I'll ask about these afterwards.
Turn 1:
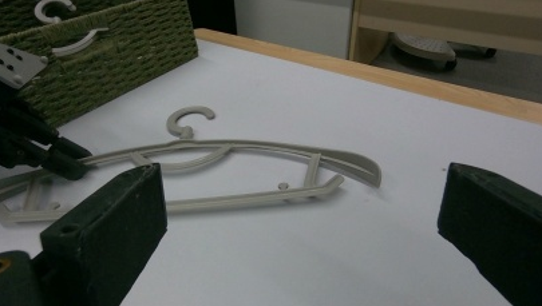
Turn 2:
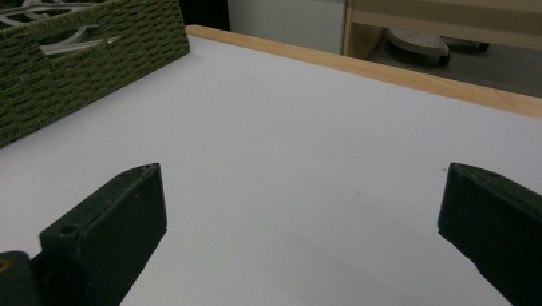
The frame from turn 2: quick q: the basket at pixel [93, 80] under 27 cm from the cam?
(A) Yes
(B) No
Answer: B
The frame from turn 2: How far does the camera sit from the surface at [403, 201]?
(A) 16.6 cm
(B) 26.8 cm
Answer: B
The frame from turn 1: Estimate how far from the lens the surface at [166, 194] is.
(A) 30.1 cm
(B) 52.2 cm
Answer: A
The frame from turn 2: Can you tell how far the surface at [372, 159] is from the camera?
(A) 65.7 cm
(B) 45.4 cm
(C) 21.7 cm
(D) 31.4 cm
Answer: D
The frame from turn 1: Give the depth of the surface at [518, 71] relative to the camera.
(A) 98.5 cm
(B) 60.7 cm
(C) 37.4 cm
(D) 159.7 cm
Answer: D
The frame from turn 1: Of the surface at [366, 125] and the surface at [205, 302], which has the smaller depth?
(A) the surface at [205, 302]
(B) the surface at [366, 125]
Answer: A
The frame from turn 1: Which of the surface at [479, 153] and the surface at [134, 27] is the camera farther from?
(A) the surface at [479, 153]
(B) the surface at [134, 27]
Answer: B
